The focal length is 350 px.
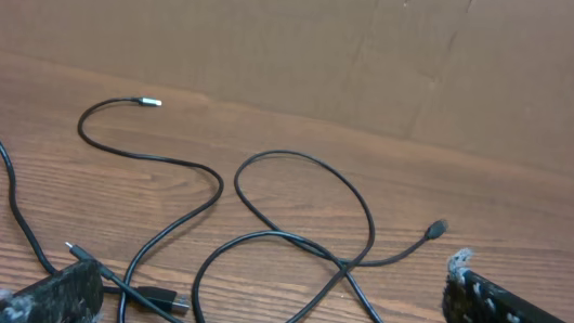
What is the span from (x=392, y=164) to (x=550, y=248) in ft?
0.75

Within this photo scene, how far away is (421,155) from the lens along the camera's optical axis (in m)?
0.62

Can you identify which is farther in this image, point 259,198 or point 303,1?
point 303,1

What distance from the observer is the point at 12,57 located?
536 millimetres

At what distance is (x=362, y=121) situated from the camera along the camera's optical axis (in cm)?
64.5

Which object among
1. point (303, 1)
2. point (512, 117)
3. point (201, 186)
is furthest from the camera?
point (512, 117)

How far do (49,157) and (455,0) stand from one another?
597 mm

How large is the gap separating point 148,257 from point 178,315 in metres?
0.06

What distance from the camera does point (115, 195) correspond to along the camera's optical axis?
1.119ft

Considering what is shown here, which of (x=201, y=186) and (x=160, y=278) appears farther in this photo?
(x=201, y=186)

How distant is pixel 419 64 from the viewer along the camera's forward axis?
0.59m

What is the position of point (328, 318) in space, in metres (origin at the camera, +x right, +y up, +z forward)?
(0.034, -0.128, 0.289)

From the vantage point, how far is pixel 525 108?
0.65 meters

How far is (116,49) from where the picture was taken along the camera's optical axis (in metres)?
0.56

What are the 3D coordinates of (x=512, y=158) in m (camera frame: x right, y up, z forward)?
(0.446, 0.006, 0.701)

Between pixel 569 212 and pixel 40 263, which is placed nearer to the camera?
pixel 40 263

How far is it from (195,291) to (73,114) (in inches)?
12.36

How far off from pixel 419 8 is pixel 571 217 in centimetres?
40.5

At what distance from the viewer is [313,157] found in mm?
504

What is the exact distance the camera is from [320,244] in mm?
360

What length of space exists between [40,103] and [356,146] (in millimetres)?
457

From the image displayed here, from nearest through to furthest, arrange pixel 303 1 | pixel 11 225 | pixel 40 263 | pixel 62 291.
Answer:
pixel 62 291 → pixel 40 263 → pixel 11 225 → pixel 303 1

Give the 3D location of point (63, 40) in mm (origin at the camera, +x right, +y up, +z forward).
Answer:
(-359, 194, 548)
